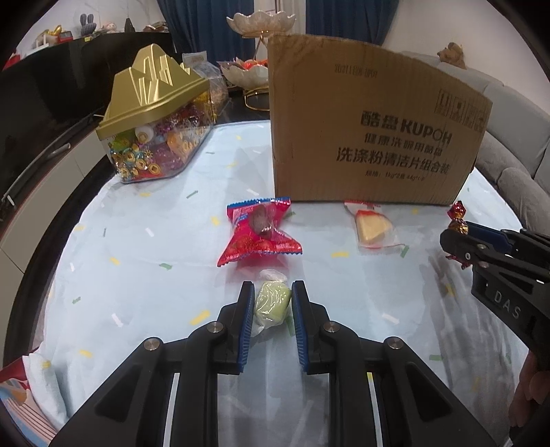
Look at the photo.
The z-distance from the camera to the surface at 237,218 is 16.2 centimetres.
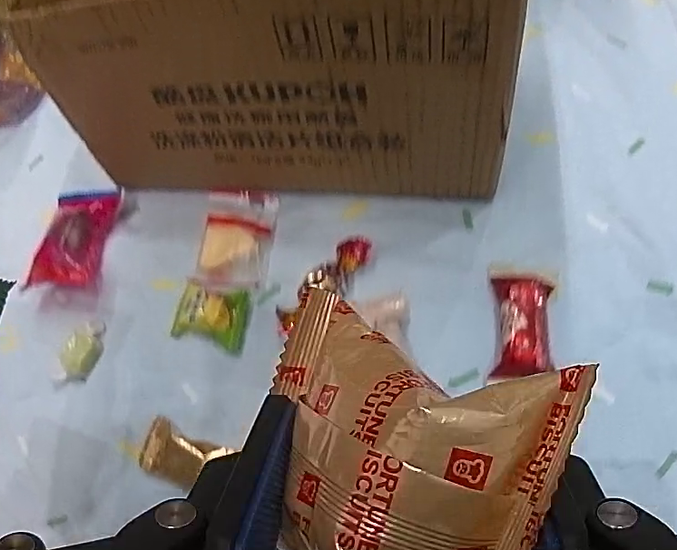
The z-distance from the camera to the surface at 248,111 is 25.3 centimetres.
